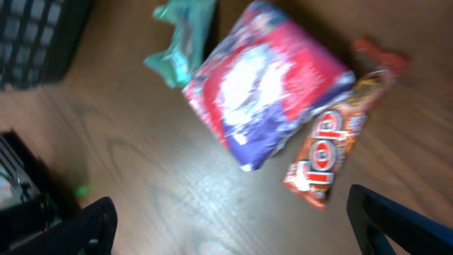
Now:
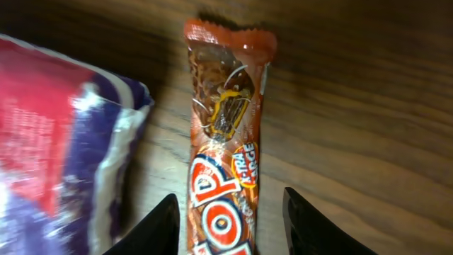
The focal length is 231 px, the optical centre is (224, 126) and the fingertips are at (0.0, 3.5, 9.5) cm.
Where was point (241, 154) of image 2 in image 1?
[355, 118]
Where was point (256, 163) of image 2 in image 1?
[361, 127]
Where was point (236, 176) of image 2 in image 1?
[347, 130]
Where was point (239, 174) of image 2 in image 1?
[348, 129]
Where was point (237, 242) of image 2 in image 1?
[326, 169]
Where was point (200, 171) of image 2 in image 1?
[329, 118]
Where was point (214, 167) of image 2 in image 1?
[337, 119]
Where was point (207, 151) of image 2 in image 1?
[339, 108]
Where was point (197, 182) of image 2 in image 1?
[324, 123]
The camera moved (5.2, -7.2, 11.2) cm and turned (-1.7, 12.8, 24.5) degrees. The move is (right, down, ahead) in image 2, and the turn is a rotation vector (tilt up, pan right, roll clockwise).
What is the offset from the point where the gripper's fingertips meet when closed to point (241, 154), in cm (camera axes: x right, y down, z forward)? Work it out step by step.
In image 1: (355, 118)
Lens distortion: small
With the camera's turn undone = (355, 118) rotated by (1.7, -12.8, -24.5) degrees = (281, 73)
Disparity in y = 73 - 154 = -81 px
Pixels from centre = 73 - 126 = -53 px
Depth = (focal length · move down - pixels from centre · move ahead) / disparity = (231 · (-7.2) - (-53) · 11.2) / (-81) = (-1663.2 - (-593.6)) / (-81) = -1069.6 / (-81) = 13.2 cm
Right of the camera = (x - centre x) · depth / focal length = (241 - 224) · 13.2 / 231 = 1.0 cm
Down from the camera = (y - centre y) · depth / focal length = (154 - 126) · 13.2 / 231 = 1.6 cm
Offset = (right, down, depth) - fingertips = (1.0, 1.6, 13.2) - (0.0, 3.5, 9.5) = (1.0, -1.9, 3.7) cm
Between the fingers? no
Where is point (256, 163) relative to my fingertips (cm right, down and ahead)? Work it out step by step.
In image 1: (361, 127)
Lens distortion: small
With the camera's turn undone = (361, 127) rotated by (1.7, -12.8, -24.5) degrees = (288, 79)
Disparity in y = 79 - 163 = -84 px
Pixels from centre = 79 - 126 = -47 px
Depth = (focal length · move down - pixels from centre · move ahead) / disparity = (231 · (-7.2) - (-47) · 11.2) / (-84) = (-1663.2 - (-526.4)) / (-84) = -1136.8 / (-84) = 13.5 cm
Right of the camera = (x - centre x) · depth / focal length = (256 - 224) · 13.5 / 231 = 1.9 cm
Down from the camera = (y - centre y) · depth / focal length = (163 - 126) · 13.5 / 231 = 2.2 cm
Offset = (right, down, depth) - fingertips = (1.9, 2.2, 13.5) - (0.0, 3.5, 9.5) = (1.9, -1.3, 4.0) cm
Between the fingers? no
